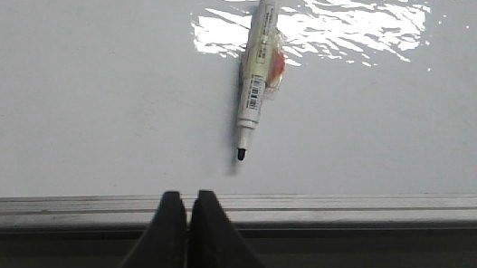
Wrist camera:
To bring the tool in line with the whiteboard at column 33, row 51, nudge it left.
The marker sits 19.5cm from the gripper's fingertips.
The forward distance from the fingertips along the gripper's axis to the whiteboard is 21.5cm.
